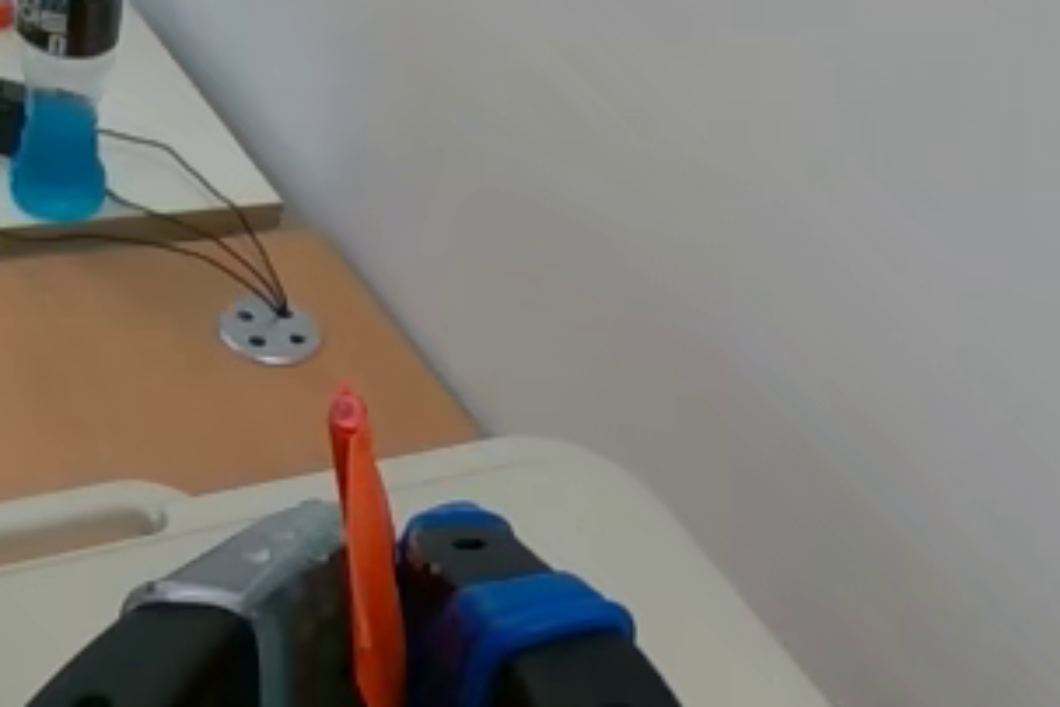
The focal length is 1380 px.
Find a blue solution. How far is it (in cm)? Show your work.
Location: (61, 159)
Opposite edges: (57, 92), (57, 218)
Size in pixels = 218 - 92 = 126 px
True size ~ 8.9 cm
Depth = focal length * true size / size in pixels = 1380 * 8.9 / 126 = 97.5 cm
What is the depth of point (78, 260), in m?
0.99
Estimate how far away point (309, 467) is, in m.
0.90
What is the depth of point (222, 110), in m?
1.19
